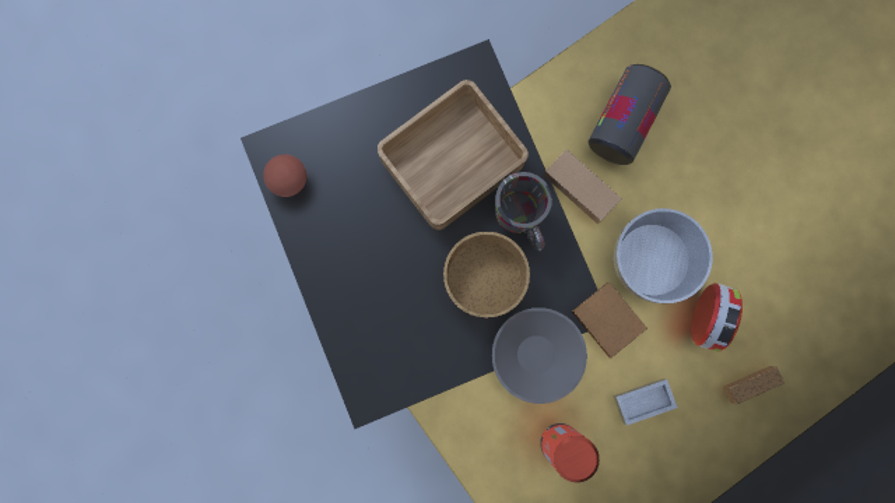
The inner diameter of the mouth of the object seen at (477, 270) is 10.3 centimeters.
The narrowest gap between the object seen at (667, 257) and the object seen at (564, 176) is 2.9 centimeters.
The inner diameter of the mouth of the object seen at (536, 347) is 11.6 centimeters.
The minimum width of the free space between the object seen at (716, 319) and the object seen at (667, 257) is 1.2 centimeters.
